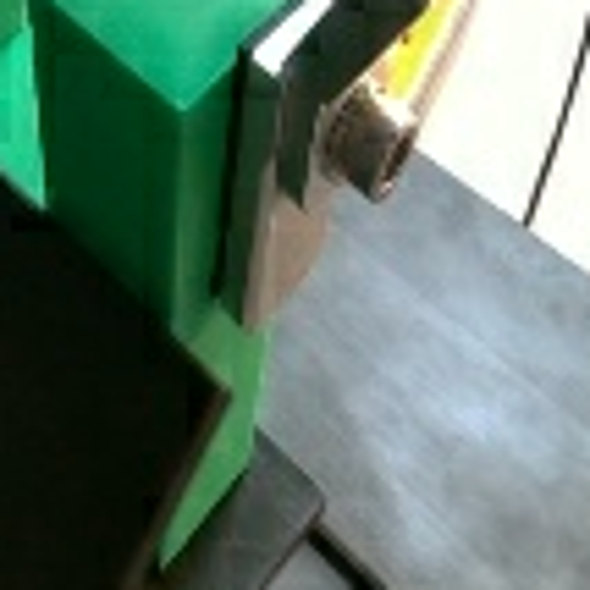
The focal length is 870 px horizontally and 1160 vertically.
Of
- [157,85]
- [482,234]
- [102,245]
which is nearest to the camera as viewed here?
[157,85]

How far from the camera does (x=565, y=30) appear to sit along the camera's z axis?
0.570m

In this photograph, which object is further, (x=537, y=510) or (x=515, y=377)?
(x=515, y=377)

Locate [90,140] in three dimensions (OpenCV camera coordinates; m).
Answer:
(-0.028, -0.016, 0.119)

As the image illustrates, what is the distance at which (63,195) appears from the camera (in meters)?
0.130

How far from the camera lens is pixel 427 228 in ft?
1.515

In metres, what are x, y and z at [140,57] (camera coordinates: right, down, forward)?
(-0.020, -0.022, 0.109)

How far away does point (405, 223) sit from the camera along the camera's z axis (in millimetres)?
462

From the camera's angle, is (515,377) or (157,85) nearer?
(157,85)

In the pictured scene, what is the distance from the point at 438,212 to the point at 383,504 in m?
0.146

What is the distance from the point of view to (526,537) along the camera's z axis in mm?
370

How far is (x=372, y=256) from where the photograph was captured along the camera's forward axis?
0.443 m

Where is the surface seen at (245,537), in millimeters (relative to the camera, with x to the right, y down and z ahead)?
(-11, 41, 192)

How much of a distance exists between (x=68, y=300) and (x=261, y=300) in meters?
0.031

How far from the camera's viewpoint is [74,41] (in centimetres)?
11.2

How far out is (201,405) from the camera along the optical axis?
0.124 m

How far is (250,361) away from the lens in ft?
0.547

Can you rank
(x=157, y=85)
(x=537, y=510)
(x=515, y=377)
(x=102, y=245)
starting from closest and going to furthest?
(x=157, y=85), (x=102, y=245), (x=537, y=510), (x=515, y=377)

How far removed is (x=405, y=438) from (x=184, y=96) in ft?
0.962

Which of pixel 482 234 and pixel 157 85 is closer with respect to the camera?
pixel 157 85

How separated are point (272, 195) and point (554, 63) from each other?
48.7cm

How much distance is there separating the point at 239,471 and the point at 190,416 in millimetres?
75
